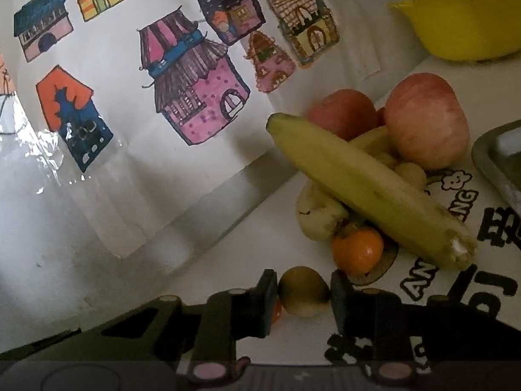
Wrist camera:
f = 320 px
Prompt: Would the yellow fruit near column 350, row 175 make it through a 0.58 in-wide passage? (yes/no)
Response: No

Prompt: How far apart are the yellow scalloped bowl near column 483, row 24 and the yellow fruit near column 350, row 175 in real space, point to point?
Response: Looks like 28.5 cm.

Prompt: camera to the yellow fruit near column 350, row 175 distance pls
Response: About 17.2 cm.

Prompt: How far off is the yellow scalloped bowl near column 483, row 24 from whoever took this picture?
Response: 27.9 cm, roughly.

